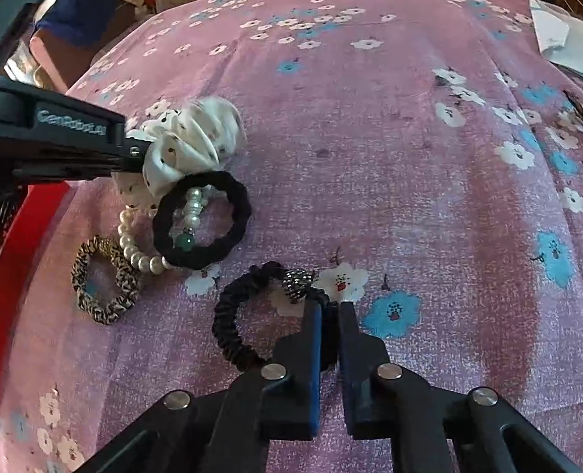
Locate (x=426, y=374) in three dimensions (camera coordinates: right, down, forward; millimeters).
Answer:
(53, 56, 107)

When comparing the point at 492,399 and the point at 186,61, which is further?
the point at 186,61

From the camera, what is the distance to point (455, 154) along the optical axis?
15.6 cm

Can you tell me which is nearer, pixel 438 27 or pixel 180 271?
pixel 180 271

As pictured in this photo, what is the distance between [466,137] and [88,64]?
1966 millimetres

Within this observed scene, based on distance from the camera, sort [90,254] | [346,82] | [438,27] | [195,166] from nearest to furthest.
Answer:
[195,166] → [90,254] → [346,82] → [438,27]

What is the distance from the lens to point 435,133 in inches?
6.56

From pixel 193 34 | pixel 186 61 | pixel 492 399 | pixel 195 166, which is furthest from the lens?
pixel 193 34

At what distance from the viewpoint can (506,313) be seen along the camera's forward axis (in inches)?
4.25

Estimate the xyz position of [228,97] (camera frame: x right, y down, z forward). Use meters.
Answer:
(-0.054, -0.115, 0.237)

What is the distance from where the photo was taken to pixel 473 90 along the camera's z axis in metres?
0.180

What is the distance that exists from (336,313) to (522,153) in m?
0.147

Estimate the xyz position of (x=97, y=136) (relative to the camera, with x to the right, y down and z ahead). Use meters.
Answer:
(-0.069, -0.034, 0.089)

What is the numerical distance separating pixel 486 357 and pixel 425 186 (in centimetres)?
9.2

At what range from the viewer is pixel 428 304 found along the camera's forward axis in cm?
12.1

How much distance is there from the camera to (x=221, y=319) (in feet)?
0.455

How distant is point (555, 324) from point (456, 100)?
157 mm

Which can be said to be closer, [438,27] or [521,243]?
[521,243]

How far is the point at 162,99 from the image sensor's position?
26.9 centimetres

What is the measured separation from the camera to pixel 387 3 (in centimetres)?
29.0

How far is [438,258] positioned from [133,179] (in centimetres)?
16.6

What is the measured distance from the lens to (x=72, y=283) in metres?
0.167

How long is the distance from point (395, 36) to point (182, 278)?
0.901ft
